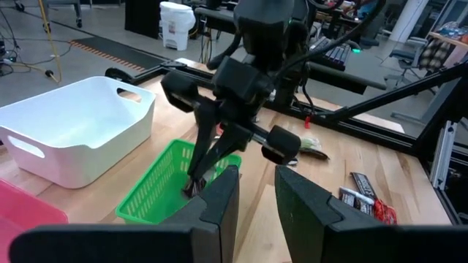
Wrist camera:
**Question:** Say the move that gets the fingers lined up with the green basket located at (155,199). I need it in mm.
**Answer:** left: 123, then down: 143

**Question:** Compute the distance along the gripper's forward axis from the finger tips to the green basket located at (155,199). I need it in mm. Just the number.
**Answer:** 180

